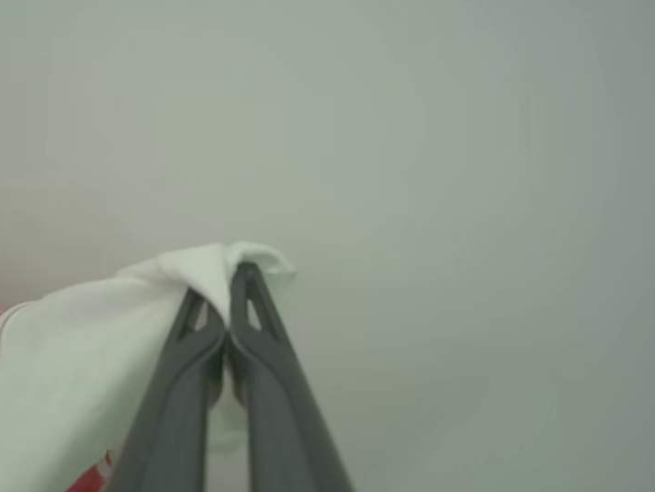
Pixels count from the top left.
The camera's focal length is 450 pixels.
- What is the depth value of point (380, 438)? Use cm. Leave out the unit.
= 30.2
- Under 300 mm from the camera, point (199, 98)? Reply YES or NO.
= YES
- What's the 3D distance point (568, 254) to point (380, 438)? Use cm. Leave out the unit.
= 15.3
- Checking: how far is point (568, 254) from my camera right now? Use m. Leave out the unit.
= 0.260
